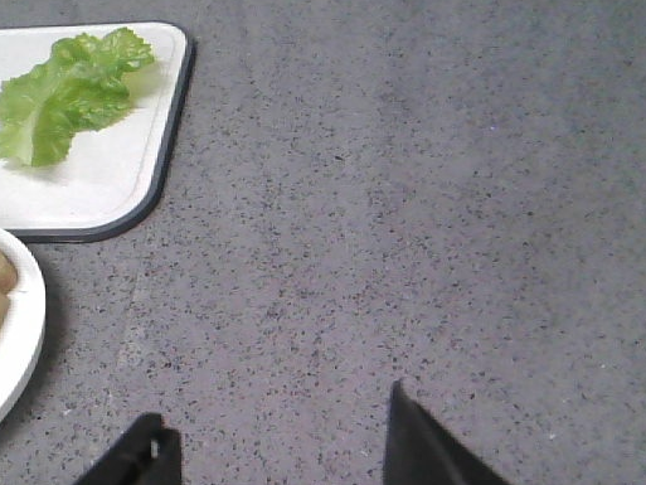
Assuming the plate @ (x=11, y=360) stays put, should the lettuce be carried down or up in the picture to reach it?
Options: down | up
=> down
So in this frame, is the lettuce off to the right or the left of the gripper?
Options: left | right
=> left
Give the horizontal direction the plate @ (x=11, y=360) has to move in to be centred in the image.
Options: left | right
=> right
